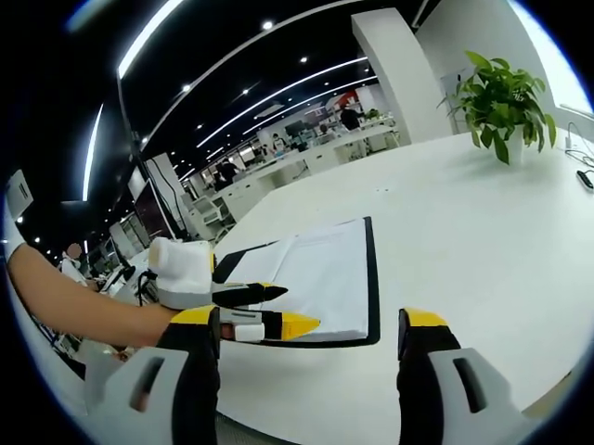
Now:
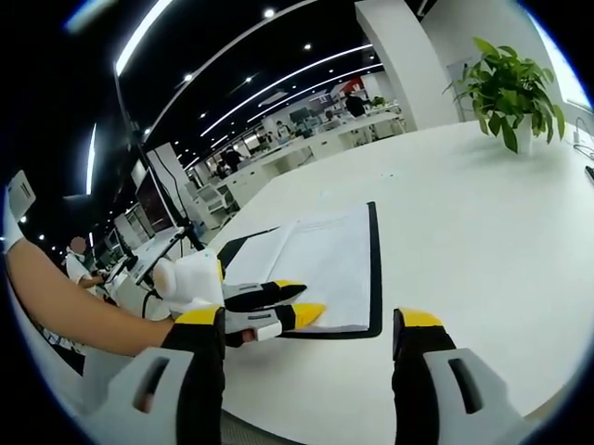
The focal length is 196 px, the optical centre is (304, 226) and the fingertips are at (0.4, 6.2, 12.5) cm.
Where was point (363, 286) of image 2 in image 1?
[361, 298]
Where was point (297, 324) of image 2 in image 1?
[299, 335]
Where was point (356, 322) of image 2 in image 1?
[356, 330]
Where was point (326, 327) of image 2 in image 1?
[326, 337]
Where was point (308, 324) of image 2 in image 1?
[309, 334]
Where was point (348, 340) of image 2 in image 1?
[348, 348]
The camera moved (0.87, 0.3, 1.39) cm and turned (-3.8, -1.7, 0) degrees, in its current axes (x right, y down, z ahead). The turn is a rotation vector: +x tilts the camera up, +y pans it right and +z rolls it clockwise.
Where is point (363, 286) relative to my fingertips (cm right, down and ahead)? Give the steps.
Match in image 1: (361, 298)
Lens distortion: small
Corrected for the turn = (361, 298) rotated by (3.8, 1.7, 0) degrees = (366, 284)
Parallax in x = 366 - 363 = 3 px, too small to triangulate
Depth by eye ≈ 24.2 cm
Right of the camera ≈ 7.7 cm
Down from the camera ≈ 8.0 cm
Offset = (right, down, depth) - fingertips = (7.7, 8.0, 24.2) - (0.4, 6.2, 12.5) = (7.3, 1.8, 11.7) cm
Between the fingers? no
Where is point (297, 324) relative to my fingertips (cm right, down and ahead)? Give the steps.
Match in image 1: (299, 335)
Lens distortion: too large to triangulate
Depth by eye ≈ 21.3 cm
Right of the camera ≈ -0.9 cm
Down from the camera ≈ 11.7 cm
Offset = (right, down, depth) - fingertips = (-0.9, 11.7, 21.3) - (0.4, 6.2, 12.5) = (-1.3, 5.5, 8.8) cm
Between the fingers? no
